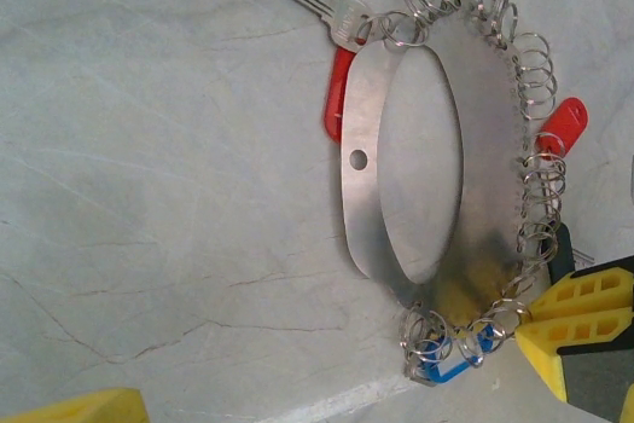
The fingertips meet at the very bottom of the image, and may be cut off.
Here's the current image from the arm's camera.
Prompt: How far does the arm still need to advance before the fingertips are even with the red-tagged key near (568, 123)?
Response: 8.2 inches.

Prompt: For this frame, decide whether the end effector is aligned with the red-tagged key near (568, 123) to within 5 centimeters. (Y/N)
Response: N.

